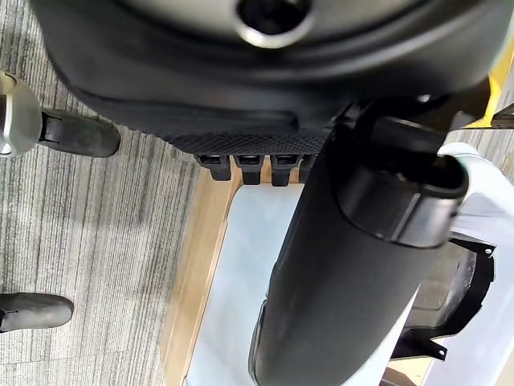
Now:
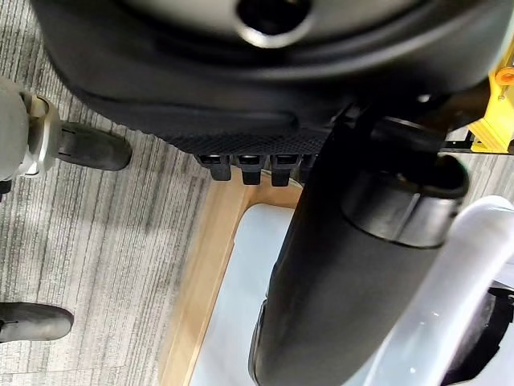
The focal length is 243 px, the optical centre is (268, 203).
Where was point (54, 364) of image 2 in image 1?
[57, 352]
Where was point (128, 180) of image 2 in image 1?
[118, 167]
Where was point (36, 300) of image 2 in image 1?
[35, 290]
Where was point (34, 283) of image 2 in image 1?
[32, 273]
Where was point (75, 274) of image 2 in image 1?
[72, 263]
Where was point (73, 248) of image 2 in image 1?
[68, 237]
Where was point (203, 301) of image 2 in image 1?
[200, 282]
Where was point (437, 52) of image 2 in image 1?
on the gripper
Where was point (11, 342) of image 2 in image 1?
[13, 331]
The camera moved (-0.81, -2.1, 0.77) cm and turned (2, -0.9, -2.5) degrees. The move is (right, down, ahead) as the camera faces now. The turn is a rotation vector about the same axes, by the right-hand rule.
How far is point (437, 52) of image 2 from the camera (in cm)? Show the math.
In image 1: it moves with the camera, so can't triangulate
Depth ≈ 4.6 cm
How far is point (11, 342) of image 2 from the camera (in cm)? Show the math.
In image 1: (13, 331)
Lens distortion: too large to triangulate
Depth ≈ 45.3 cm
